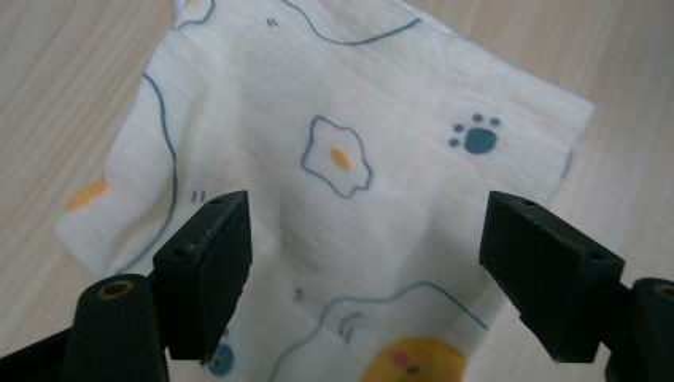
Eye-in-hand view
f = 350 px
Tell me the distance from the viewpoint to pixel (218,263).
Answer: 7.6 centimeters
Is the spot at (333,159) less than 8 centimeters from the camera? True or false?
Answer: false
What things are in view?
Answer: A white patterned cloth, a light wood-grain surface and the black gripper fingers are in view.
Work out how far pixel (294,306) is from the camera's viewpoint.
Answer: 12.2 centimeters
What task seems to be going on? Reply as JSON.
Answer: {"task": "manipulating a cloth on a table"}
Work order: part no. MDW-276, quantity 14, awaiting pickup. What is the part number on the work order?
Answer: The part number is MDW-276.
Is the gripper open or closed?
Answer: It is open.
